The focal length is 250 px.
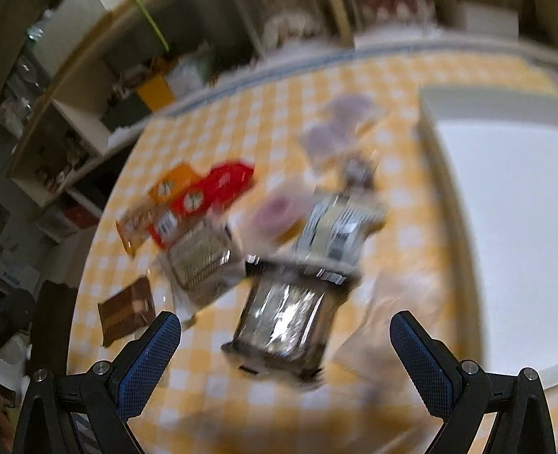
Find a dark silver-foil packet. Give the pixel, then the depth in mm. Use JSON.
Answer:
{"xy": [285, 324], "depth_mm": 146}

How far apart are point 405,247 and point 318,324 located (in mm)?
88

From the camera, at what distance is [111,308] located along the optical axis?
221 mm

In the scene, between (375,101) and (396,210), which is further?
(375,101)

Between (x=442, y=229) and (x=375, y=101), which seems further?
(x=375, y=101)

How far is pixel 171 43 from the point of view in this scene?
1.738ft

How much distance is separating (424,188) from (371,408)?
174 millimetres

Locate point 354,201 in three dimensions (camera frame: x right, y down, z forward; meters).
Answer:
(0.058, -0.020, 0.188)

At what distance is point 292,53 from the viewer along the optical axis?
394 mm

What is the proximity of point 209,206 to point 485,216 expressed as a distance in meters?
0.243

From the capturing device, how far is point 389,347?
141 millimetres

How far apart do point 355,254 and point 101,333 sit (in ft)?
0.935

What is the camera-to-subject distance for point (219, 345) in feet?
0.599

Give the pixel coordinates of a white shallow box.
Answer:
(536,225)

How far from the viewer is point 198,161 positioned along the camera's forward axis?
30.9cm

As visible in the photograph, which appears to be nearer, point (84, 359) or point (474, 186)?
point (474, 186)

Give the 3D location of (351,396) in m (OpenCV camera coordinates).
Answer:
(0.047, 0.110, 0.133)

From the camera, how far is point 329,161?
0.229 m

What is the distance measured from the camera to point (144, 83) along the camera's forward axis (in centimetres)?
47.5
